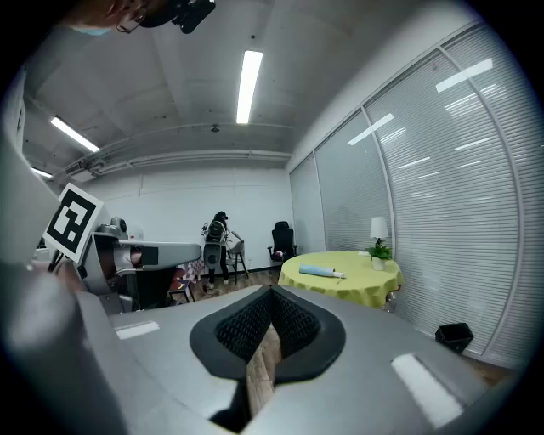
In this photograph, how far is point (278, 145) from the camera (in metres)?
3.201

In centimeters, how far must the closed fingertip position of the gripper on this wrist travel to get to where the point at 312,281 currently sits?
77.2

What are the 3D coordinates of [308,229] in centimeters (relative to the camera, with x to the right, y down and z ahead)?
(71.1, 22.3, 243.7)

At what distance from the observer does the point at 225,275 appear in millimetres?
2432

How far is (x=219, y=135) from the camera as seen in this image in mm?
2676

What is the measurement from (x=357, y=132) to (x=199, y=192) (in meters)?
3.194

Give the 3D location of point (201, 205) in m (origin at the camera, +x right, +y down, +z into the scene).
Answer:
(-1.666, -0.309, 2.769)

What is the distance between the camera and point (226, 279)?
2.410 metres

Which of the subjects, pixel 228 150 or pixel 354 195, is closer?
pixel 354 195

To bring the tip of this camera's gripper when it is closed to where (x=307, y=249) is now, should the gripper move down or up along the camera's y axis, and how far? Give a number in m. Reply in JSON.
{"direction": "down", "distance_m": 0.575}

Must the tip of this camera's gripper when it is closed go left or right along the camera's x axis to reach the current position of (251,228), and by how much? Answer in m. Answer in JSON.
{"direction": "left", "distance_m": 0.496}

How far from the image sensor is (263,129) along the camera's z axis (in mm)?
2698

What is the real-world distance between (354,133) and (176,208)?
3.630m

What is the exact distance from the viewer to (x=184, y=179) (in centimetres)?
270.5

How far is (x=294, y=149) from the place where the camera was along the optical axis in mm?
2735

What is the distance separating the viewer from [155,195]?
2493mm

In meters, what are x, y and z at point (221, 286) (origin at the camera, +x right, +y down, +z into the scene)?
(-0.959, 1.290, 2.162)

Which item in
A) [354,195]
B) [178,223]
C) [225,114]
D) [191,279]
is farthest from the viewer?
[178,223]

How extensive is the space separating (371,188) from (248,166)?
277.3 centimetres

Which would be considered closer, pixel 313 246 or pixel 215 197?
pixel 313 246

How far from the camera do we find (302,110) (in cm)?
221.1

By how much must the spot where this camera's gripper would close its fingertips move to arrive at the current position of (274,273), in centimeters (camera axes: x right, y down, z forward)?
(6.5, 117.2, 263.1)

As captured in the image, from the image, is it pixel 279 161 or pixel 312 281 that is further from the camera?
pixel 279 161

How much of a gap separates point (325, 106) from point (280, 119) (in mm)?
1365

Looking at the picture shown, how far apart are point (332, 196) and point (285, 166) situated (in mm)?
1966

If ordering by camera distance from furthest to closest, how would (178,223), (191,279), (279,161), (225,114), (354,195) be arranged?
(279,161) > (178,223) > (225,114) > (191,279) > (354,195)

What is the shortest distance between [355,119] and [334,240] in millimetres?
1654
